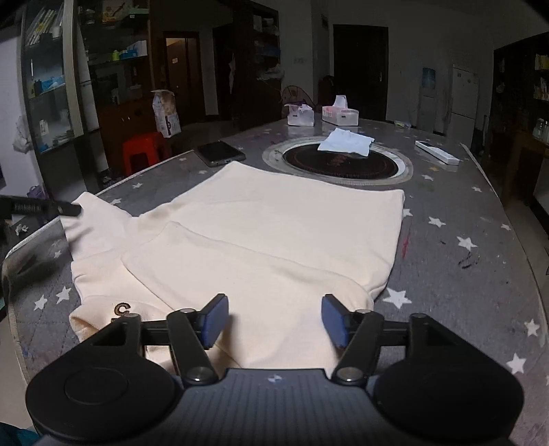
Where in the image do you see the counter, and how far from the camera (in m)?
(463,220), 0.291 m

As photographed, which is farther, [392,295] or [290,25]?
[290,25]

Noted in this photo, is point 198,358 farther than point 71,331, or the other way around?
point 71,331

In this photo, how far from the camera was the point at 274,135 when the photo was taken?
0.679 meters

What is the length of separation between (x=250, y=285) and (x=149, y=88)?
8.333 feet

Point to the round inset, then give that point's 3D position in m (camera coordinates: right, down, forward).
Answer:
(338,165), at (0.124, -0.140, 0.467)

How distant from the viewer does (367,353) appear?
0.065 meters

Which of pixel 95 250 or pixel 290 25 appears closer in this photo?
pixel 95 250

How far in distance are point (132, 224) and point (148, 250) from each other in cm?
6.9

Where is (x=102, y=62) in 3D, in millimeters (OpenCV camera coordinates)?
(-1473, -1505, 1418)

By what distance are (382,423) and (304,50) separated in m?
4.578

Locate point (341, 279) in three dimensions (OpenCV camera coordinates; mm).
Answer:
(51, 31, 187)

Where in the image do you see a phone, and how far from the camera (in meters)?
(221, 153), 0.507 meters

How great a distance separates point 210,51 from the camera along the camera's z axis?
385.3 centimetres

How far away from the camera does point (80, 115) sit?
116.5 centimetres

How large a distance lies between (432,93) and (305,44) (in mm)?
2364

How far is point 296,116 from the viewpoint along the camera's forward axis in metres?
0.763

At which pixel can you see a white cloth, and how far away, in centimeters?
[346,141], 58.3 centimeters

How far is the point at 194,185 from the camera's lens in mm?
396

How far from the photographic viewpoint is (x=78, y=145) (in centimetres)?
137.1

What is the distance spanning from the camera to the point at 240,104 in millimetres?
3576
